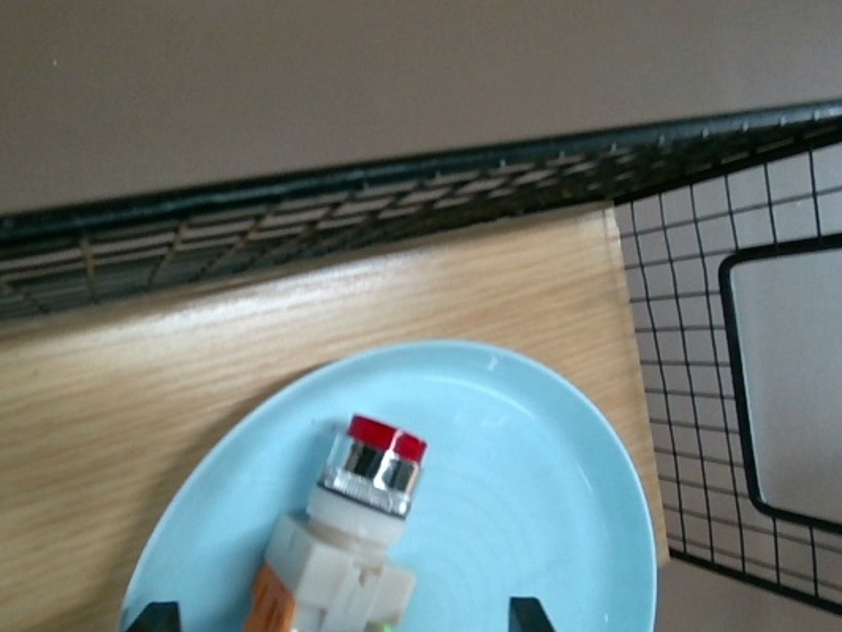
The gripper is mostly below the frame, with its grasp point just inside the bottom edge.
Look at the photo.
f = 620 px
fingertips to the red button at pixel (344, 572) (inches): 0.7
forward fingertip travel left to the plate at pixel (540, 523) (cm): 5.4
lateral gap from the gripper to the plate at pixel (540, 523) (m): 0.065 to the right
